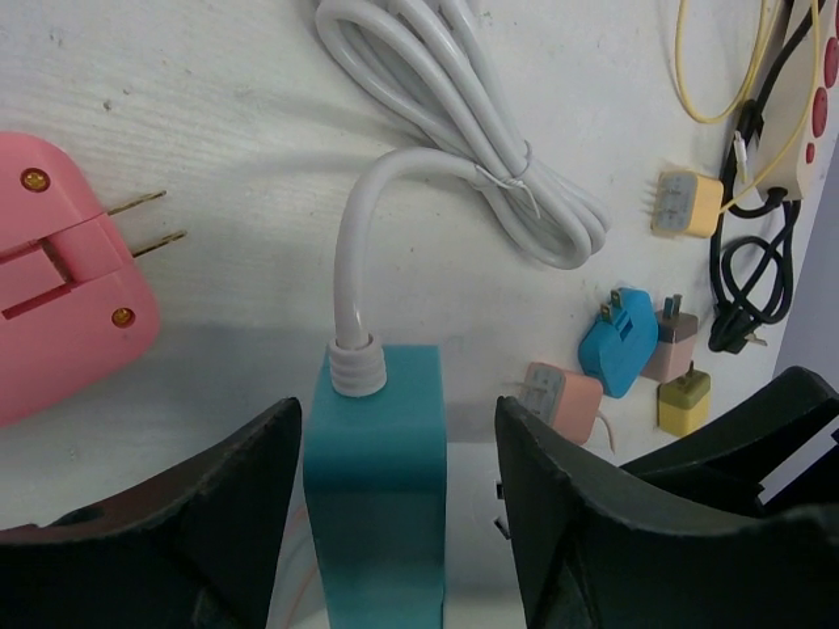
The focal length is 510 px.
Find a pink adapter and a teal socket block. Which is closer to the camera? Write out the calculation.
Pink adapter: pixel (80, 315), depth ≈ 13.4 cm
Teal socket block: pixel (374, 451), depth ≈ 11.3 cm
Compare the depths: 11.3 < 13.4
Closer: teal socket block
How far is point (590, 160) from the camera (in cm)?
29.1
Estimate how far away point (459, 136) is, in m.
0.205
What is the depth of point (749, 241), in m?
0.458
